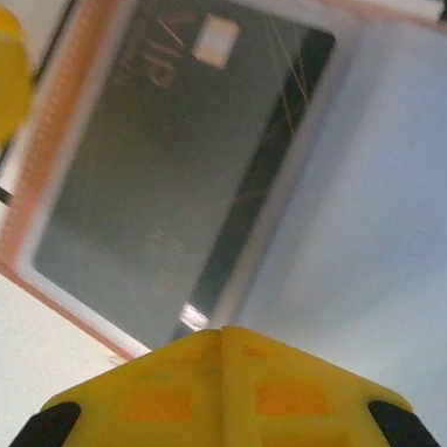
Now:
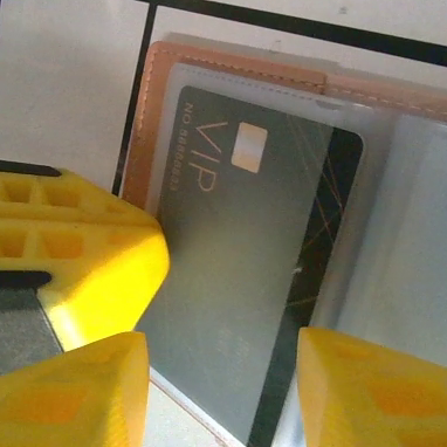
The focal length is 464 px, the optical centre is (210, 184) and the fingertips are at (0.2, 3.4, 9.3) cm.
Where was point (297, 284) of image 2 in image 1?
[249, 178]
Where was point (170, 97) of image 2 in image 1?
out of view
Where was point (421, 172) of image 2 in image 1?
[387, 76]
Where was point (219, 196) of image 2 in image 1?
[173, 91]
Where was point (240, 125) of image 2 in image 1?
[208, 18]
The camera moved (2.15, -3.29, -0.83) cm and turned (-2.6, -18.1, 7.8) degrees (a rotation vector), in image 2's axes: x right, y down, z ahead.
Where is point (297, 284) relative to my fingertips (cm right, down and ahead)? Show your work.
In image 1: (249, 178)
Lens distortion: small
Without the rotation = (249, 178) rotated by (2.6, 18.1, -7.8) degrees = (403, 139)
Parallax in y = 139 - 284 = -145 px
Pixels from centre = 139 - 184 = -45 px
Depth = (focal length × move down - pixels from centre × move ahead) / parallax = (464 × (-3.29) - (-45) × (-0.83)) / (-145) = (-1526.56 - 37.35) / (-145) = -1563.91 / (-145) = 10.8 cm
Right of the camera = (x - centre x) × depth / focal length = (297 - 210) × 10.8 / 464 = 2.0 cm
Down from the camera = (y - centre y) × depth / focal length = (284 - 184) × 10.8 / 464 = 2.3 cm
From the fingertips = (right, down, depth) - fingertips = (2.0, 2.3, 10.8) - (0.2, 3.4, 9.3) = (1.8, -1.1, 1.5) cm
Between the fingers? no
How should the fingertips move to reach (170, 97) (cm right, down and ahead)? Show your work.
In image 1: out of view, so can't triangulate
Estimated depth ≈ 13.3 cm
Right of the camera = (x - centre x) × depth / focal length = (170 - 210) × 13.3 / 464 = -1.1 cm
Down from the camera = (y - centre y) × depth / focal length = (97 - 184) × 13.3 / 464 = -2.5 cm
From the fingertips = (right, down, depth) - fingertips = (-1.1, -2.5, 13.3) - (0.2, 3.4, 9.3) = (-1.3, -5.9, 4.0) cm
Between the fingers? no
